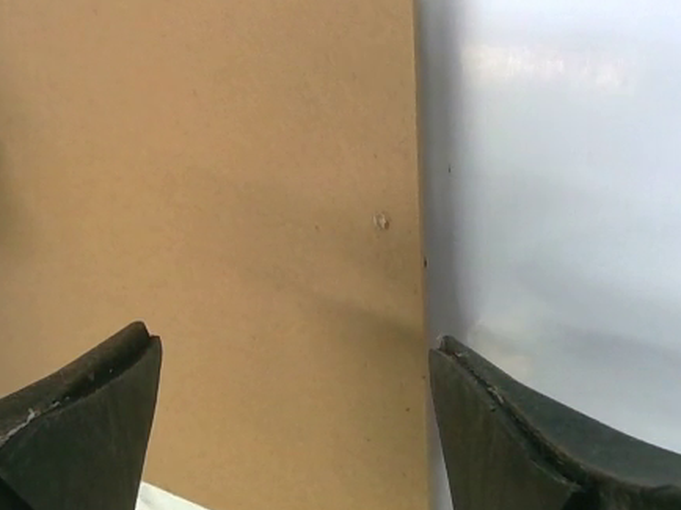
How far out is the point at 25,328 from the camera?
0.316 meters

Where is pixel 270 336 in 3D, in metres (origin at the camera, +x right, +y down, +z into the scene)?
(-0.025, 0.029, 0.220)

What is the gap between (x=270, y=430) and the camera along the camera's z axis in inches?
8.96

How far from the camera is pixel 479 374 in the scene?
0.370ft

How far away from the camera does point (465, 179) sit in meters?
0.190

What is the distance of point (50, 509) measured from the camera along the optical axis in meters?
0.088

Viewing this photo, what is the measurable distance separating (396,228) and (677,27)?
87 mm

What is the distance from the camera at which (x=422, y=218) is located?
0.181 meters

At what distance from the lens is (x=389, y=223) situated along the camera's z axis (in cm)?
18.5

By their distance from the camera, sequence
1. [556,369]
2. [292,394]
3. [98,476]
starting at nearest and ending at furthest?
[98,476] < [556,369] < [292,394]

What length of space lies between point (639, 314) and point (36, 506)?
0.154 meters

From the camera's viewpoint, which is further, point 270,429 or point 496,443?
point 270,429

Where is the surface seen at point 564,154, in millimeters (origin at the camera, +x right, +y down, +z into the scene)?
(62, -28, 174)

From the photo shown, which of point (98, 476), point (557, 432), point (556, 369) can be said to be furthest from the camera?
point (556, 369)

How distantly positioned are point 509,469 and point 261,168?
0.144 metres

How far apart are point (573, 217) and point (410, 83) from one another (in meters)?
0.059

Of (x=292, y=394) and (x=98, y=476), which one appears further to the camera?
(x=292, y=394)

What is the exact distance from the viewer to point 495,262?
19.0cm

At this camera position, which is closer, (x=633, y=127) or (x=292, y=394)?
(x=633, y=127)

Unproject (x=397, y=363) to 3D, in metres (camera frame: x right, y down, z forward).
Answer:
(0.018, 0.034, 0.192)

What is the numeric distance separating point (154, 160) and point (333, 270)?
0.295ft

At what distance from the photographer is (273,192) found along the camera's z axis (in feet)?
0.678

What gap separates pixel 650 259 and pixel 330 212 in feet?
0.303
